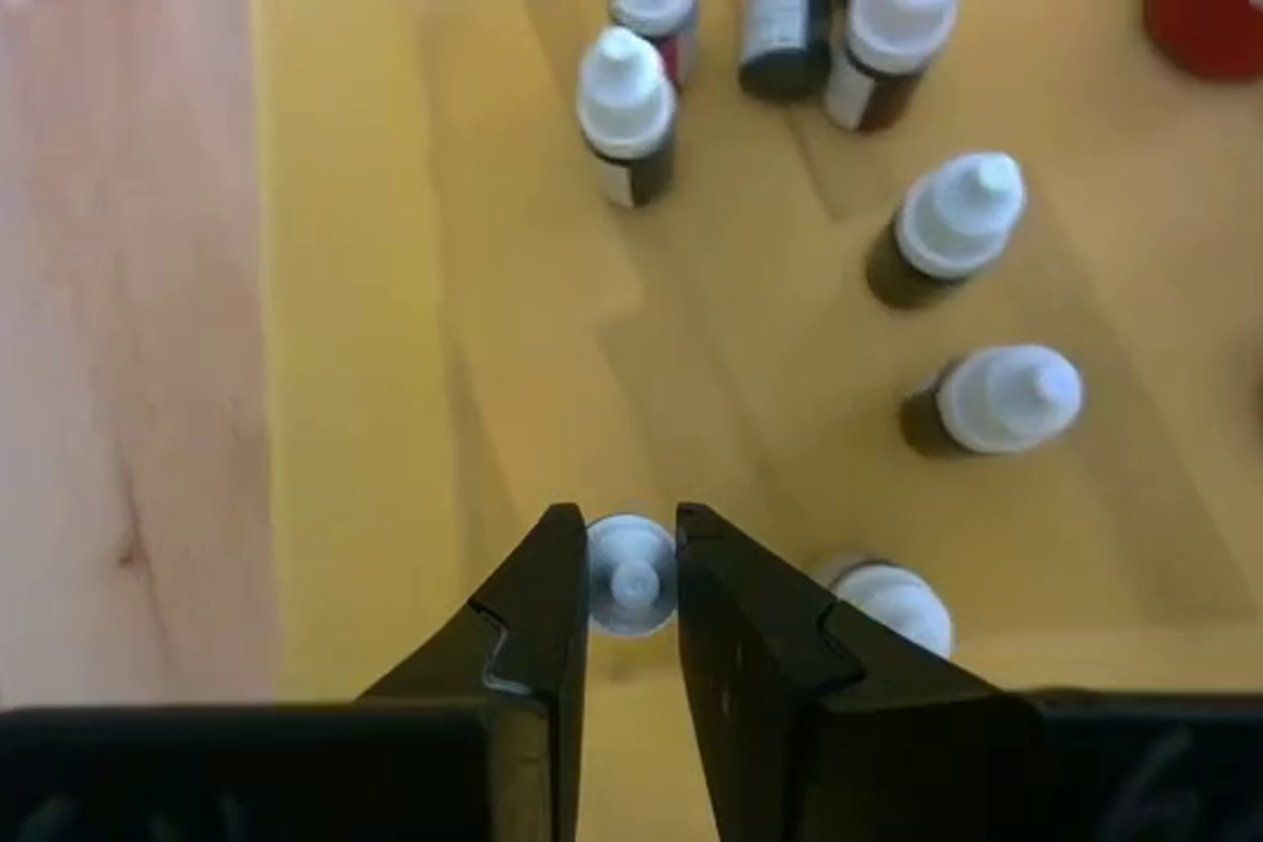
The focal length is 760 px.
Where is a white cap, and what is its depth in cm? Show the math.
Position in the image: (1013, 389)
Opposite edges: (939, 399), (1081, 399)
Apparent span = 1081 - 939 = 142 px
Real span ≈ 2.2 cm
Depth = focal length × real span / apparent span = 760 × 2.2 / 142 = 11.8 cm
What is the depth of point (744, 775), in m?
0.08
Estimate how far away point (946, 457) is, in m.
0.16
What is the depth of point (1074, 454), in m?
0.15
